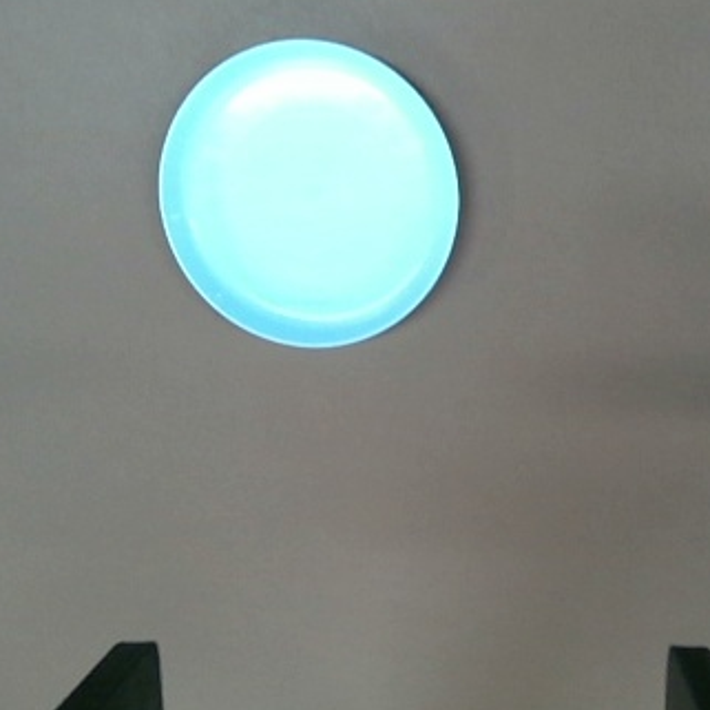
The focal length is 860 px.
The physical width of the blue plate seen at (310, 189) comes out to 182 mm.
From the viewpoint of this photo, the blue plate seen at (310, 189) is 531 mm away.
